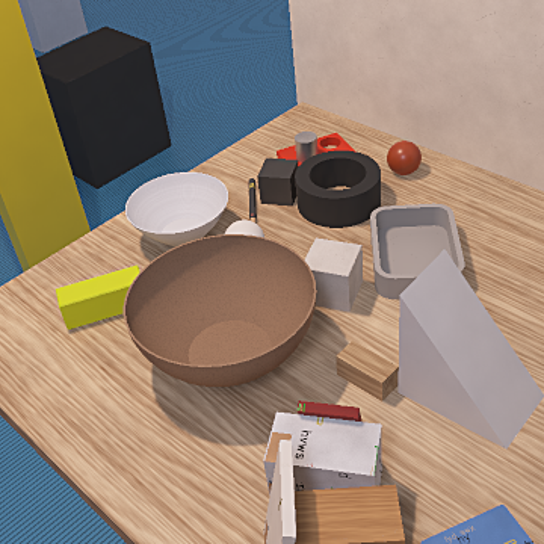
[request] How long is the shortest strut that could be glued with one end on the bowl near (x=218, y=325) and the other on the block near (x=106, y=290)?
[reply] 0.042 m
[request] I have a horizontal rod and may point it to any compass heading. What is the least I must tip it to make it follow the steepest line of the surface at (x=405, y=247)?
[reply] 0 deg
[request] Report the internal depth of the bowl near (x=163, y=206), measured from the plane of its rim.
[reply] 0.050 m
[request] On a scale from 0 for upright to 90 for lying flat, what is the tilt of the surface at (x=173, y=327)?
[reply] 44 deg
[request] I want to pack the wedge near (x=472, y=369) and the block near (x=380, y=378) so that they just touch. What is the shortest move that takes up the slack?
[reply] 0.005 m
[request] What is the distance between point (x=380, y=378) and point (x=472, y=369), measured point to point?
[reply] 0.093 m
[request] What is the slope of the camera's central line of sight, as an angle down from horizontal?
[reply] 41 deg
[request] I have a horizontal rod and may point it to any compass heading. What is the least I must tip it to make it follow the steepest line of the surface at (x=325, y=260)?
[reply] 0 deg
